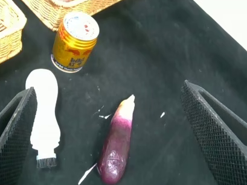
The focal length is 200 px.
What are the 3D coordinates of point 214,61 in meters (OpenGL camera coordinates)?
(0.256, 0.090, -0.608)

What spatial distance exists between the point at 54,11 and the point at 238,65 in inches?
22.75

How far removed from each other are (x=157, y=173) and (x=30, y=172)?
0.210 metres

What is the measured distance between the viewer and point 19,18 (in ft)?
0.910

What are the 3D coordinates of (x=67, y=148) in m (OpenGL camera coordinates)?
(-0.084, -0.084, -0.282)

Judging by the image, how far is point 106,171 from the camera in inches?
10.66

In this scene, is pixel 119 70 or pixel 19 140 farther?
pixel 119 70

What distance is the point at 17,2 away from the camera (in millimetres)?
365

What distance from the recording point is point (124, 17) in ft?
1.629

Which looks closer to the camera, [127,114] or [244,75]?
[127,114]

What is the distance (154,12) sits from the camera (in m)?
0.571

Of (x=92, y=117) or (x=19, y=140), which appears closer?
(x=19, y=140)

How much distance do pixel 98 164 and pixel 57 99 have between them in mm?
124

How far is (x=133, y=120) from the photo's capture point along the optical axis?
368 mm

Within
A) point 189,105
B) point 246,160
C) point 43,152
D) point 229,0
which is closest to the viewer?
point 246,160

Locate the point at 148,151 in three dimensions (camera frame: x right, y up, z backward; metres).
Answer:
(0.043, -0.104, -0.354)

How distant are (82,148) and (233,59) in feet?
1.898

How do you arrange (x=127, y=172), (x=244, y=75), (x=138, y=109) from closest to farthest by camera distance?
(x=127, y=172) → (x=138, y=109) → (x=244, y=75)

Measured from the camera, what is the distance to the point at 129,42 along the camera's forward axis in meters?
0.461

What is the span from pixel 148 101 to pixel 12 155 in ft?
1.130

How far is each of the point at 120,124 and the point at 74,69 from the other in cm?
12.7

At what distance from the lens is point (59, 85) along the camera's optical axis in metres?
0.324

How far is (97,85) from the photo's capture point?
363 millimetres
